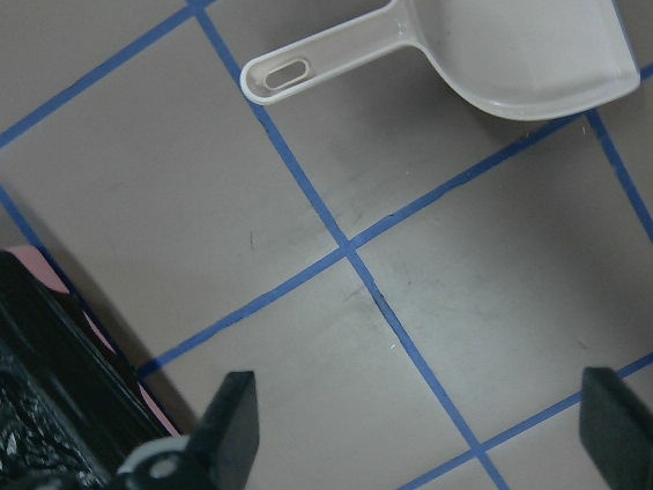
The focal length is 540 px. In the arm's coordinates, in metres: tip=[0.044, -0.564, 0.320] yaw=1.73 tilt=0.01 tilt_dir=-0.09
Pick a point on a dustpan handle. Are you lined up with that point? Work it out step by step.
Dustpan handle: at (329, 53)
Where the gripper would land: (401, 208)
Gap right in the image ≈ -0.050 m
Gap up in the image ≈ 0.120 m
Image right, in the arm's axes = (cos(yaw), sin(yaw)) = (cos(1.73), sin(1.73)) = (-0.159, 0.987)
Image up, in the arm's axes = (-sin(yaw), cos(yaw)) = (-0.987, -0.159)
Move = gap right · image right + gap up · image up = -0.050 · (-0.159, 0.987) + 0.120 · (-0.987, -0.159) = (-0.110, -0.068) m
Target = tip + move = (0.044, -0.564) + (-0.110, -0.068) = (-0.066, -0.632) m
Distance to move = √((-0.110)² + (-0.068)²) = 0.129 m
Lined up (within 0.02 m)? 0.129 ≥ 0.02, so no
